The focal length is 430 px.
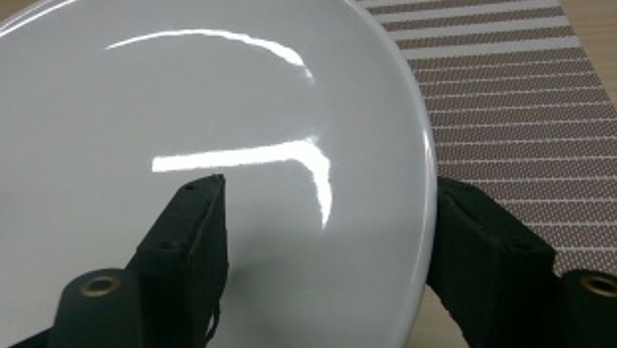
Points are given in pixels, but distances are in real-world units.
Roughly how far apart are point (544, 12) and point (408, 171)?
0.263 meters

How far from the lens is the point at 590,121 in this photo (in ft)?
0.764

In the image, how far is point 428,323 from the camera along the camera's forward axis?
18.1 centimetres

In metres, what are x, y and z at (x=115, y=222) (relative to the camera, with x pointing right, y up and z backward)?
(-0.068, -0.017, -0.149)

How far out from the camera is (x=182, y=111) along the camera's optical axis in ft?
0.538

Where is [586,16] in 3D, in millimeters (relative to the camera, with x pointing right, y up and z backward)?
(180, 102, -287)

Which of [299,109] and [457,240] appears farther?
[299,109]

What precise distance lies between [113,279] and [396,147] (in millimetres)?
67

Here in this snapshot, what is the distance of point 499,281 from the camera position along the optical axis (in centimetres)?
6.9

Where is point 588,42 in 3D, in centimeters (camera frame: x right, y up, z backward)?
(17.2, 8.1, -27.1)

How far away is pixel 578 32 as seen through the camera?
0.279 metres

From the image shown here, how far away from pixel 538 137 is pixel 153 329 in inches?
8.77

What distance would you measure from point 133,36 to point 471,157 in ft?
0.573

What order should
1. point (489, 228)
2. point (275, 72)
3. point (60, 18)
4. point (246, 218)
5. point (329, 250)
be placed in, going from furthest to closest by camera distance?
point (60, 18) → point (275, 72) → point (246, 218) → point (329, 250) → point (489, 228)

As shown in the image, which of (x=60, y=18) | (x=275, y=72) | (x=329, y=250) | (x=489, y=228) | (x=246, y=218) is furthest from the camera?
(x=60, y=18)

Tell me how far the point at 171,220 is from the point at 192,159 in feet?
0.267

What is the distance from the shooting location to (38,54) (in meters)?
0.175

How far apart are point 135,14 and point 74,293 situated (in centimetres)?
14.9

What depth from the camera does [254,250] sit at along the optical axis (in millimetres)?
117

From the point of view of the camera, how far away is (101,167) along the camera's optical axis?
0.531ft

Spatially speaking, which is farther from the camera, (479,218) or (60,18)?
(60,18)

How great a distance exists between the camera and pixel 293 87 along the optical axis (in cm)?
14.5

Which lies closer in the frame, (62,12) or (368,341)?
(368,341)
